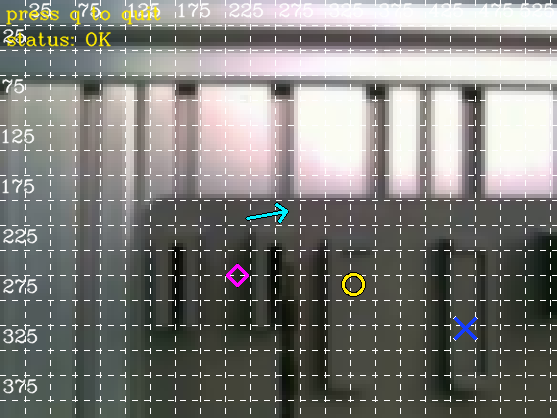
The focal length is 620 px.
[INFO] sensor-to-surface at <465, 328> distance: 24.3 cm
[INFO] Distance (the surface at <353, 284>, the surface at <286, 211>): 3.9 cm
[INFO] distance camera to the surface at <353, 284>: 24.1 cm
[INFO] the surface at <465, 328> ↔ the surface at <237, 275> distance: 9.1 cm
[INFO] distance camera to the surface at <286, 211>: 24.9 cm
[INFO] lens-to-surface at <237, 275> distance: 24.7 cm
